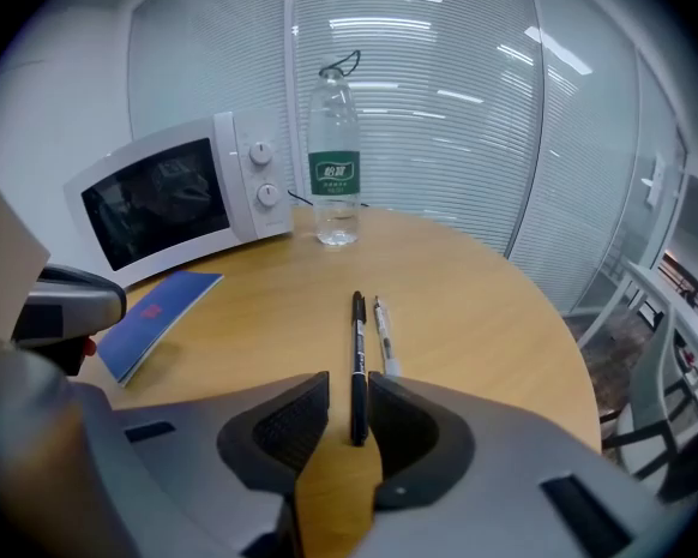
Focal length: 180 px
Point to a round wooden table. column 483, row 323
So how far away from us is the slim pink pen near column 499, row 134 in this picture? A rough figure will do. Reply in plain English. No slim pink pen in view, so I can't say.
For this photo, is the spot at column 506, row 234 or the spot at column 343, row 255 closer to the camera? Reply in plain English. Should be the spot at column 343, row 255.
